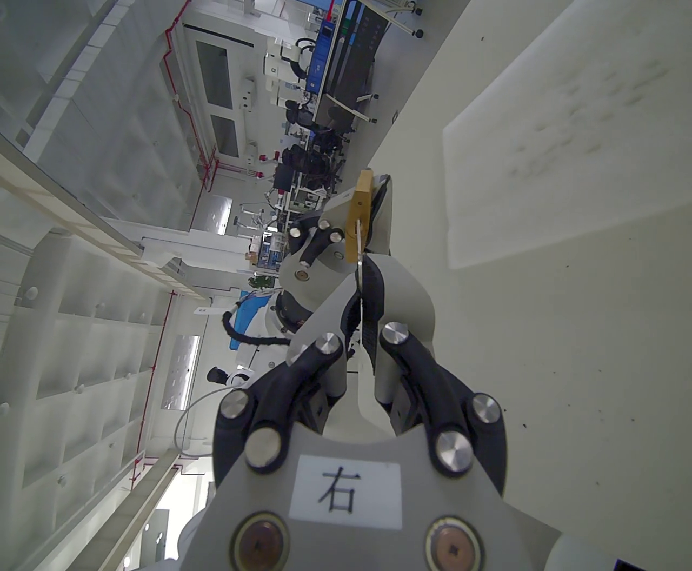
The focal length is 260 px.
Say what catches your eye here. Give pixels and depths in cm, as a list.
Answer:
- thin silver key [359, 244]: 14.5 cm

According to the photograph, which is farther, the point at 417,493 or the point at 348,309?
the point at 348,309

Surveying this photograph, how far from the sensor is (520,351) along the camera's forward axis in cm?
21.2

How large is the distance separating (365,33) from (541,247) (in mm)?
3149

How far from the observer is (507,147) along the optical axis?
24.7cm

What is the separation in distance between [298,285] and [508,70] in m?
0.303

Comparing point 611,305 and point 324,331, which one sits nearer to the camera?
point 324,331

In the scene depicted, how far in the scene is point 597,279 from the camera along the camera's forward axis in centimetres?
16.6

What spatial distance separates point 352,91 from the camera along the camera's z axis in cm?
301.1

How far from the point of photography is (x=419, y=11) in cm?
225.4

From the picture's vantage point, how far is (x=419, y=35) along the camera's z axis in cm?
214.9

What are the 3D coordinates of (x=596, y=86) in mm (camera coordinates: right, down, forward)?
(179, -131, 172)

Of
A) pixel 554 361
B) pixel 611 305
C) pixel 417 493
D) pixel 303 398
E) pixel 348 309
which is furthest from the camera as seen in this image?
pixel 554 361

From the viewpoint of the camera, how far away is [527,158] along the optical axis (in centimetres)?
22.5

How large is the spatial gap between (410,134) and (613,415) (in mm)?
461

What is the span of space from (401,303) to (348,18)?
126.77 inches

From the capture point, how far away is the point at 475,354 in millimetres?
257

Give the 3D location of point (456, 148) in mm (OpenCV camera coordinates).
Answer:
(136, -152, 325)
